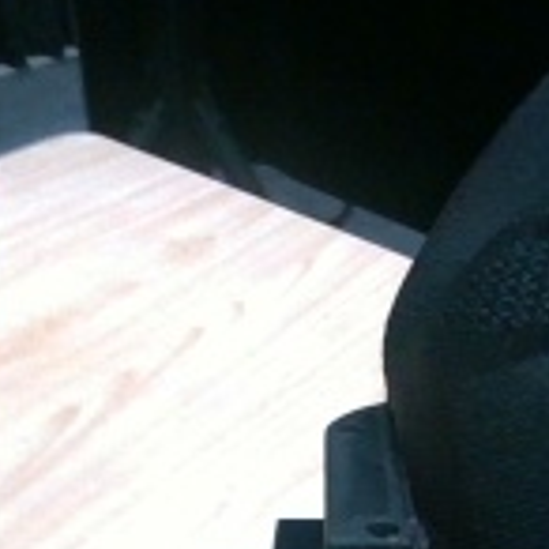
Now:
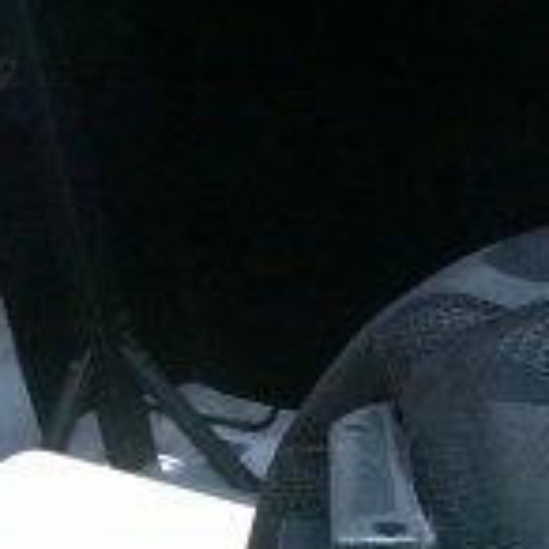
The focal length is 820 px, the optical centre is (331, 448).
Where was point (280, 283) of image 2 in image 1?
[381, 59]
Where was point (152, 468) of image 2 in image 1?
hidden
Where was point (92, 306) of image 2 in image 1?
[170, 47]
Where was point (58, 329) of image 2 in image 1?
[129, 70]
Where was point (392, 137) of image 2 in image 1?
out of view
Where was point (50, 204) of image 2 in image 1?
out of view
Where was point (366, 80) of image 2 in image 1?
out of view
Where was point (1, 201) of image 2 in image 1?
out of view
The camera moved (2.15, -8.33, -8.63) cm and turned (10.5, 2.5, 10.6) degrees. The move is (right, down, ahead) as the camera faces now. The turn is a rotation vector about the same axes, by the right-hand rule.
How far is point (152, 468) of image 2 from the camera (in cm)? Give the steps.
Match in image 1: hidden, so can't triangulate
Estimated depth ≈ 180.9 cm
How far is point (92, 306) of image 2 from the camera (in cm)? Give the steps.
Match in image 1: (170, 47)
Lens distortion: small
Without the rotation = (170, 47) rotated by (-10.5, -2.5, -10.6) degrees = (90, 252)
Parallax in y = 252 - 306 = -54 px
Pixels from centre = 252 - 448 = -196 px
Depth = (focal length · move down - pixels from centre · move ahead) / parallax = (820 · (-8.33) - (-196) · (-8.63)) / (-54) = (-6830.6 - 1691.48) / (-54) = -8522.08 / (-54) = 157.8 cm
